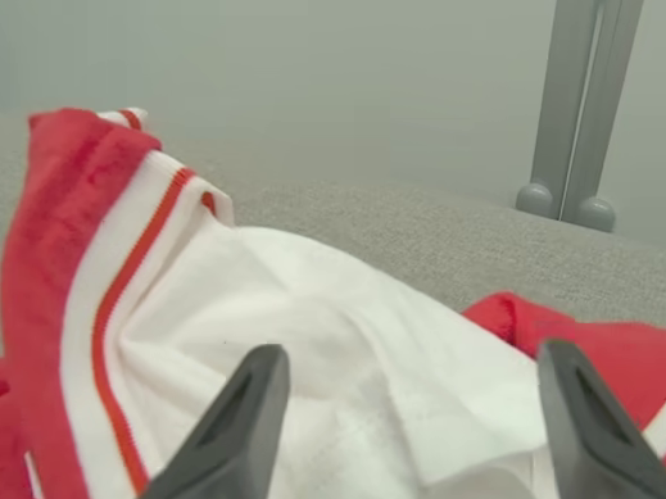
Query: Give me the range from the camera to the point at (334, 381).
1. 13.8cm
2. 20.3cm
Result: 1
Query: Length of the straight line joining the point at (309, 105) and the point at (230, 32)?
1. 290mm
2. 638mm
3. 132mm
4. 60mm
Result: 3
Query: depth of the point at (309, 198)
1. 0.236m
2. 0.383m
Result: 2
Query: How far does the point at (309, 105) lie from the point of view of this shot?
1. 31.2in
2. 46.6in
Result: 1
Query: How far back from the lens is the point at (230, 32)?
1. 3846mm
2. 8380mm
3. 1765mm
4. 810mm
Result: 4
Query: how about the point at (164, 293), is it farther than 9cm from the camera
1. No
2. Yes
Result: 2
